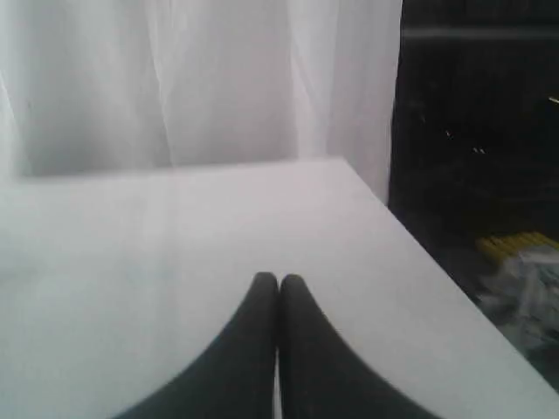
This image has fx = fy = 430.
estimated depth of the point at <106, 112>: 0.73 meters.
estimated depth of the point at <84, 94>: 0.72 meters.
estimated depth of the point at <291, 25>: 0.67 meters.
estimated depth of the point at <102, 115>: 0.73 meters.
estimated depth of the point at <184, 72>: 0.72 meters.
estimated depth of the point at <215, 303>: 0.39 meters.
